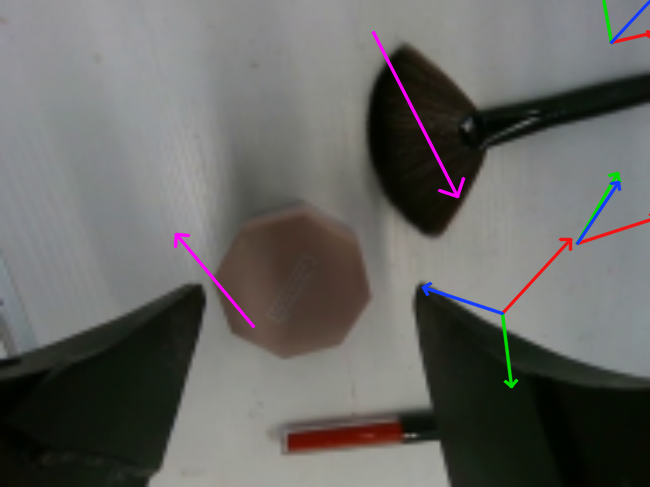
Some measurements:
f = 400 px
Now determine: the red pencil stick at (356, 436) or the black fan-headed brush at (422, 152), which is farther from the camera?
The red pencil stick.
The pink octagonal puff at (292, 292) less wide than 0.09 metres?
Yes.
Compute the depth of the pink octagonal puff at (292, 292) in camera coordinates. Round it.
0.17 metres.
